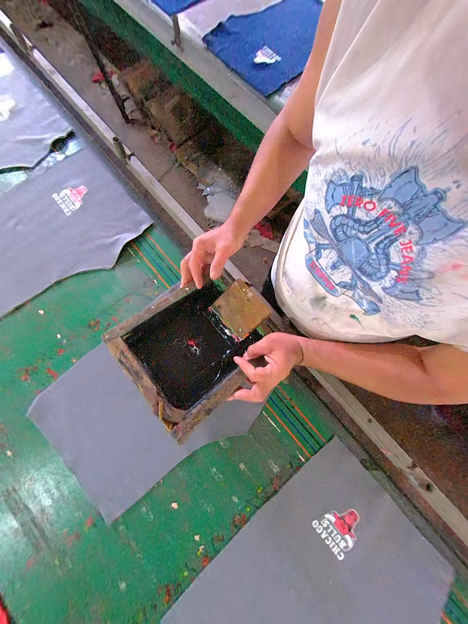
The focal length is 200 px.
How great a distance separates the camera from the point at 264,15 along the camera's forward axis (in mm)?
706

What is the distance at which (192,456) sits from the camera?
16.67 inches

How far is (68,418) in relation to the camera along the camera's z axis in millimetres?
438

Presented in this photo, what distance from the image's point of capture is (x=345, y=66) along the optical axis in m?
0.19

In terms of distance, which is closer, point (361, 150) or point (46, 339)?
point (361, 150)

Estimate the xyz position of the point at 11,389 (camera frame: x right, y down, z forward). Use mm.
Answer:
(-501, 175, 445)

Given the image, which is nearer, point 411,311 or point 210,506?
point 411,311

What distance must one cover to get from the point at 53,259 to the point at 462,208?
0.75 metres

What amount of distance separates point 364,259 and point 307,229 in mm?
107

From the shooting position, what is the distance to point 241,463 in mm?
429

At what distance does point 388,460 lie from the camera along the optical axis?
437 mm

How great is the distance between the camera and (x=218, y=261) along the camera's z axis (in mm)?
382

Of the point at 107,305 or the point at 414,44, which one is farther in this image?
the point at 107,305

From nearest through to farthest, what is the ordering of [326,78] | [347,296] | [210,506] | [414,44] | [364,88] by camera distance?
[414,44] < [364,88] < [326,78] < [347,296] < [210,506]

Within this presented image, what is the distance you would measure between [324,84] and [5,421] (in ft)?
2.62

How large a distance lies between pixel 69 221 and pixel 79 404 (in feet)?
1.57

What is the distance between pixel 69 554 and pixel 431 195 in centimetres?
79.5

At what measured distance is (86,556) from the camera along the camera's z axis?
38.5 centimetres

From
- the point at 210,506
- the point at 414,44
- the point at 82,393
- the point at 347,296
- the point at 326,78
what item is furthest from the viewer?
the point at 82,393

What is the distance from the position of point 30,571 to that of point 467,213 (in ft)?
2.82

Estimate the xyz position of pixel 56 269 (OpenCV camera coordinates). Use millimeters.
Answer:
(-456, -110, 507)

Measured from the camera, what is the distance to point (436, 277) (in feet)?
0.66

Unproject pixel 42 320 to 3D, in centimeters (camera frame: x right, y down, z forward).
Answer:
(-46.1, 2.1, 47.5)
